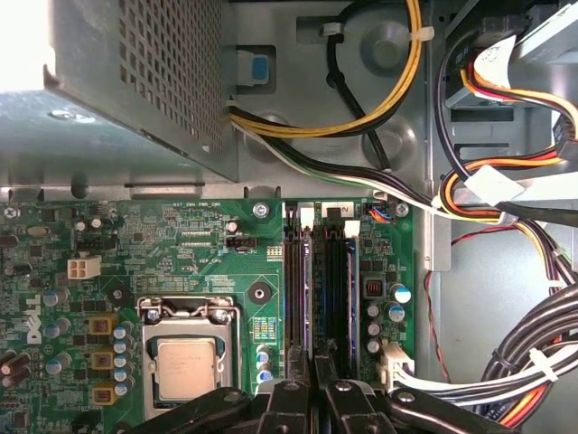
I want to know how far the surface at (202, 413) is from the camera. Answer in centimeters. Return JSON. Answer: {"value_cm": 9.1}
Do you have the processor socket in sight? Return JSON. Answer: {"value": true}
